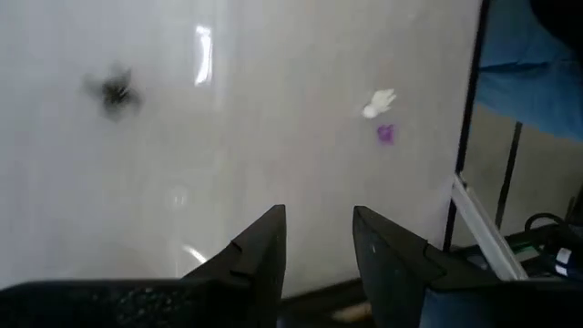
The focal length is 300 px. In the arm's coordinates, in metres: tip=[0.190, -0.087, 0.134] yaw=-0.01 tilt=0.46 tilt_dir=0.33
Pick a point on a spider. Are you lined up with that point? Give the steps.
Spider: pixel (115, 91)
Going straight down, the gripper lands at: (232, 159)
Offset right in the picture ~ -0.076 m
Offset up in the picture ~ 0.052 m
Picture right, in the arm's axes = (cos(yaw), sin(yaw)) = (cos(-0.01), sin(-0.01)) = (1.000, -0.010)
Picture up, in the arm's axes = (-sin(yaw), cos(yaw)) = (0.010, 1.000)
Move = offset right * picture right + offset up * picture up = -0.076 * (1.000, -0.010) + 0.052 * (0.010, 1.000) = (-0.075, 0.053) m
New position = tip + move = (0.190, -0.087) + (-0.075, 0.053) = (0.115, -0.034) m
Length of the move = sqrt((-0.075)**2 + 0.053**2) = 0.092 m
Lined up (within 0.02 m)? 0.092 >= 0.02, so no
